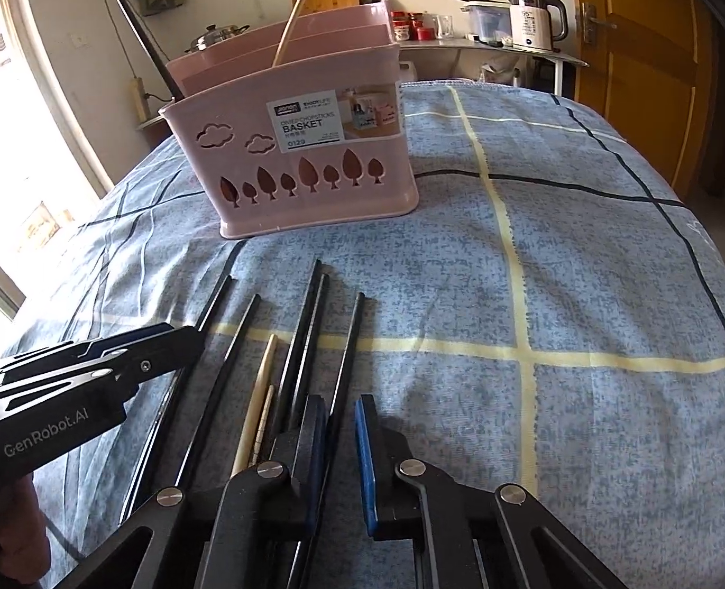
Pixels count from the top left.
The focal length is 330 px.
[request] How much distance separates the camera from point 83,344?
[reply] Approx. 4.8 inches
[request] Tell me the distance from the viewpoint to point 324,224.
[reply] Approx. 8.3 inches
[request] Now determine: point 138,267 or point 319,79, which is farther from the camera?
[reply] Point 138,267
[request] For this photo, is point 351,159 or point 488,123 closer to the camera?
[reply] Point 351,159
[request] Find the distance between point 507,475 and the camera.
[reply] Approx. 3.8 inches
